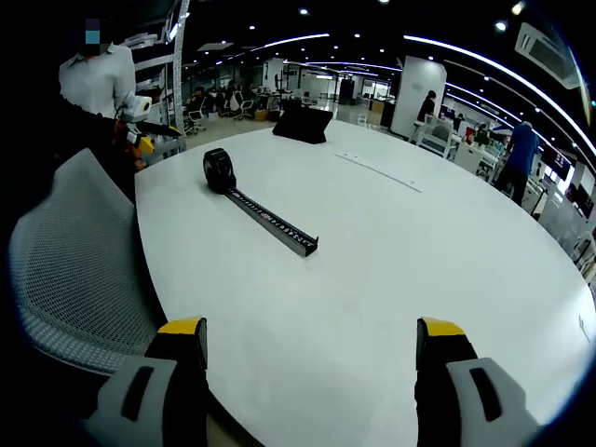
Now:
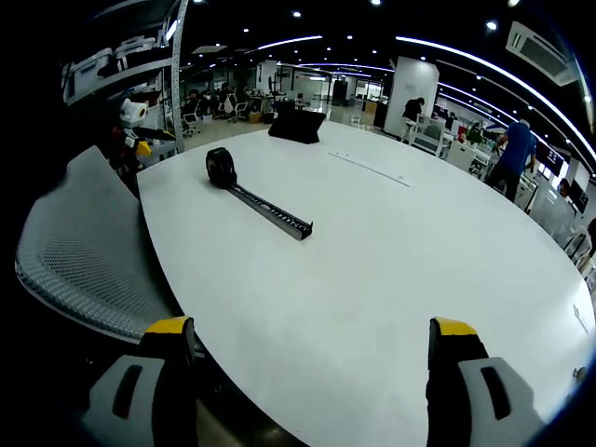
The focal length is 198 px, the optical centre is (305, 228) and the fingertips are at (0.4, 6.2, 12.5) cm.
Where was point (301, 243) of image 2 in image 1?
[304, 260]
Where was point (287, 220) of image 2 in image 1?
[289, 233]
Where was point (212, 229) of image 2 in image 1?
[207, 240]
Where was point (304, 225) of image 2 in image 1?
[309, 240]
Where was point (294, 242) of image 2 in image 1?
[298, 259]
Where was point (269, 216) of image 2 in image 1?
[270, 227]
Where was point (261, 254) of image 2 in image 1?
[259, 272]
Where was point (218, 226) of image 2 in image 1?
[213, 237]
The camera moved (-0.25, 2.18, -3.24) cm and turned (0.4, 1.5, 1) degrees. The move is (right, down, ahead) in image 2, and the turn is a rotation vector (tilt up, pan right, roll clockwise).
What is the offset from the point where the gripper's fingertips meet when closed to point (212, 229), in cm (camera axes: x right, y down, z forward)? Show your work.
In image 1: (207, 240)
Lens distortion: too large to triangulate
Depth ~ 32.2 cm
Right of the camera ~ -16.3 cm
Down from the camera ~ 0.1 cm
Offset = (right, down, depth) - fingertips = (-16.3, 0.1, 32.2) - (0.4, 6.2, 12.5) = (-16.7, -6.1, 19.7) cm
Between the fingers? no
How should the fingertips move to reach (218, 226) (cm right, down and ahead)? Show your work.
In image 1: (213, 237)
Lens distortion: too large to triangulate
Depth ~ 32.8 cm
Right of the camera ~ -15.5 cm
Down from the camera ~ -0.4 cm
Offset = (right, down, depth) - fingertips = (-15.5, -0.4, 32.8) - (0.4, 6.2, 12.5) = (-15.9, -6.6, 20.3) cm
Between the fingers? no
